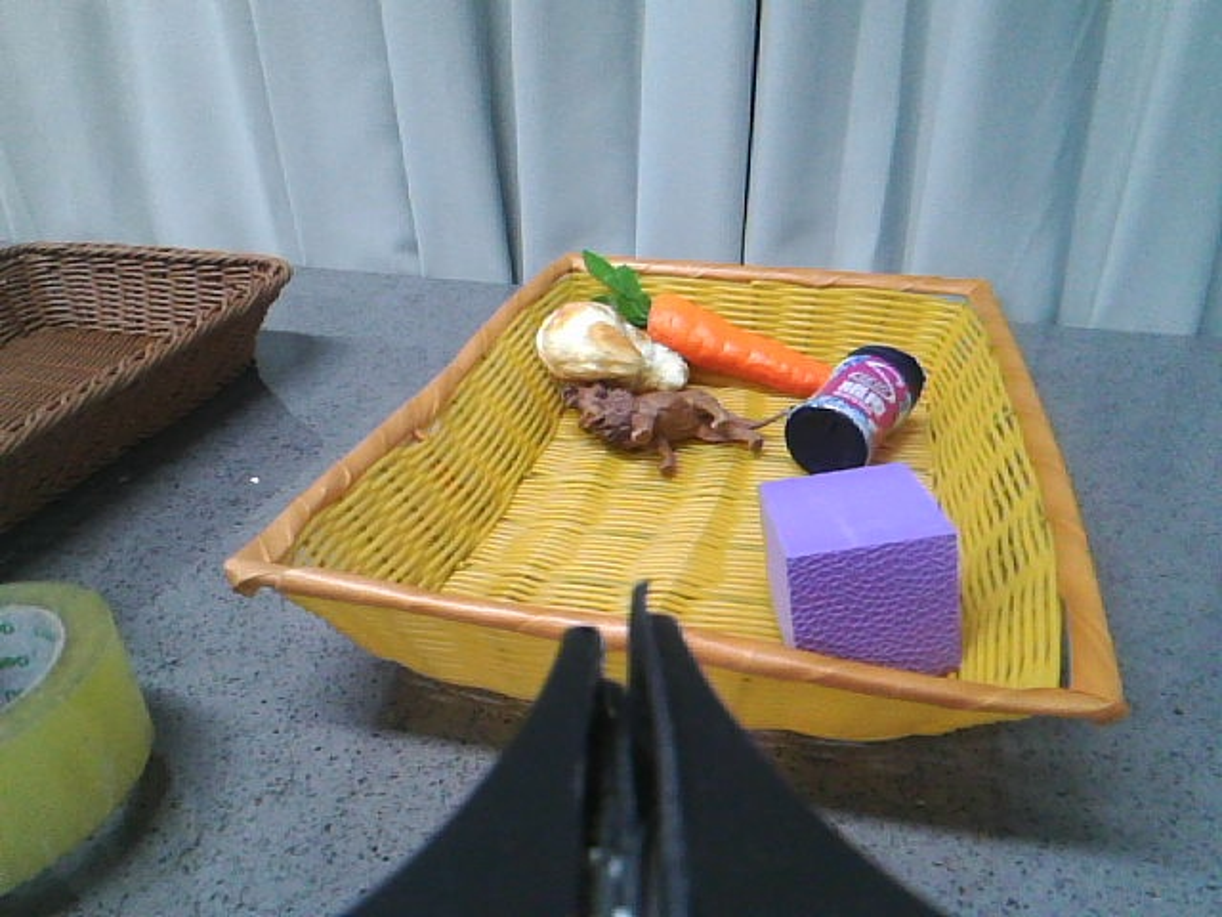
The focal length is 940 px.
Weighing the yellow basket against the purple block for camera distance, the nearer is the purple block.
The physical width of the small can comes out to 4 cm.
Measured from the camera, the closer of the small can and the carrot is the small can.
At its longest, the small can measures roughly 9 cm.
